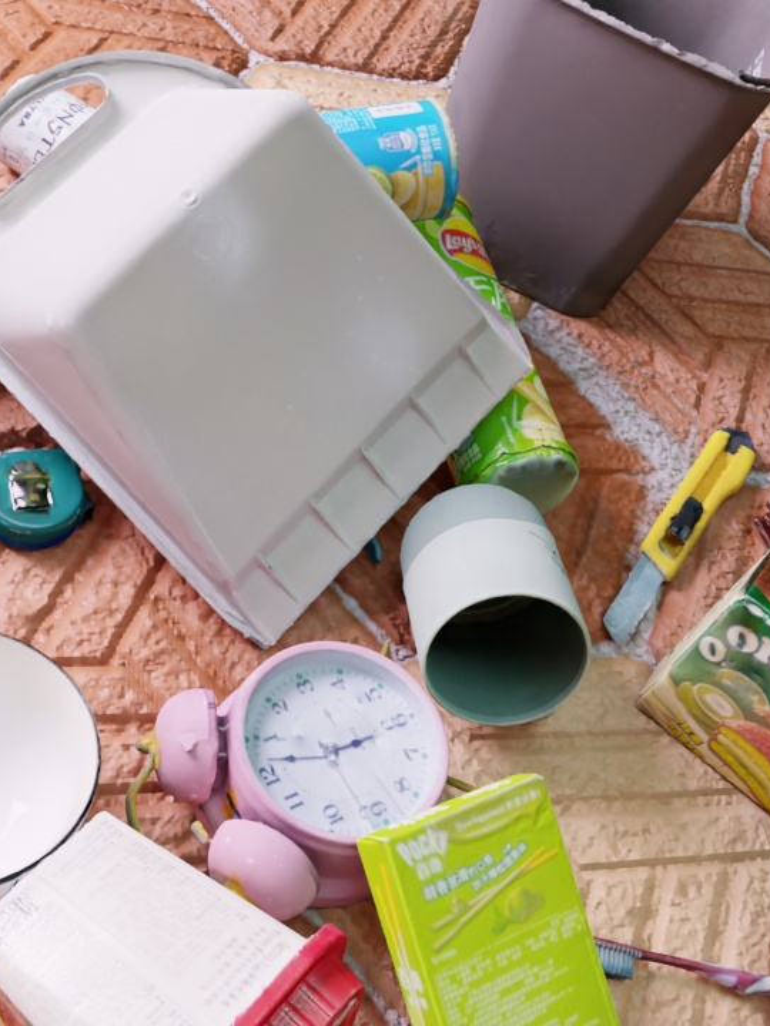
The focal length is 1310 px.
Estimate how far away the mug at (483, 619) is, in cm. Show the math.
Opposite edges: (496, 485), (496, 726)
True span across the view ≈ 12.3 cm
Apparent span = 726 − 485 = 241 px
Distance = focal length × true span ÷ apparent span = 1310 × 12.3 ÷ 241 = 66.9 cm
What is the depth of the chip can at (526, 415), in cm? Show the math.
Opposite edges: (416, 221), (542, 513)
True span across the view ≈ 19.1 cm
Apparent span = √((542 − 416)² + (513 − 221)²) = 318 px
Distance = focal length × true span ÷ apparent span = 1310 × 19.1 ÷ 318 = 78.7 cm
